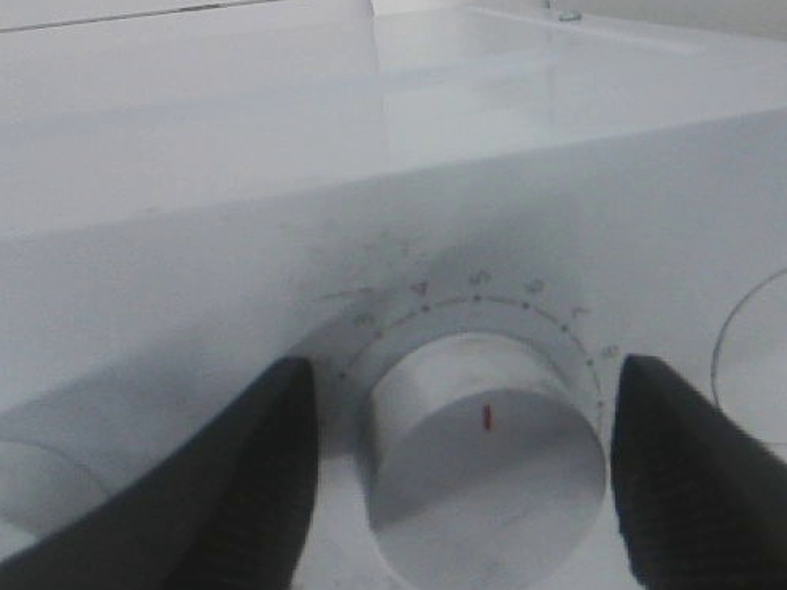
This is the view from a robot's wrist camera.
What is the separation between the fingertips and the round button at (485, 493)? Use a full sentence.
The separation between the fingertips and the round button at (485, 493) measures 1.2 centimeters.
